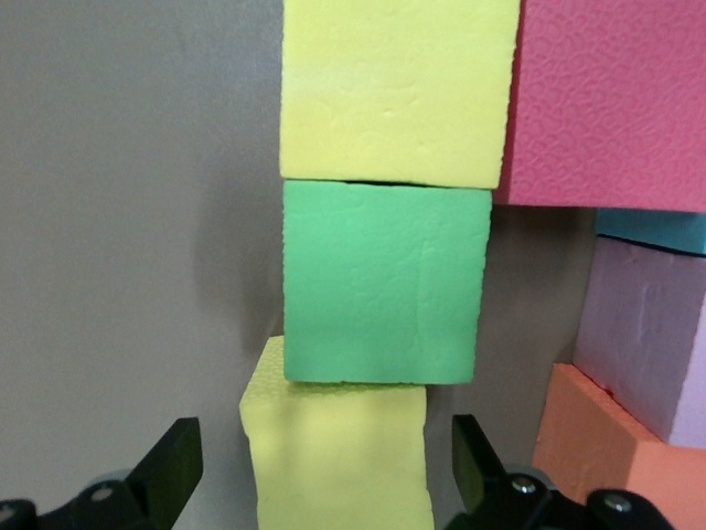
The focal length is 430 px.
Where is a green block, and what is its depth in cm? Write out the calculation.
Location: (386, 260)
Endpoints: (283, 280), (482, 286)
Span in pixels = sqrt((482 - 283)^2 + (286 - 280)^2) = 199 px
True span ≈ 5.8 cm
Distance = focal length * true span / span in pixels = 430 * 5.8 / 199 = 12.5 cm
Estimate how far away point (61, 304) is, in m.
0.188
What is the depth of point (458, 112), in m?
0.114
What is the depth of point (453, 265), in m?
0.123
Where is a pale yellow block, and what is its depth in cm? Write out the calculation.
Location: (337, 449)
Endpoints: (246, 433), (421, 433)
Span in pixels = 421 - 246 = 175 px
True span ≈ 5.4 cm
Distance = focal length * true span / span in pixels = 430 * 5.4 / 175 = 13.3 cm
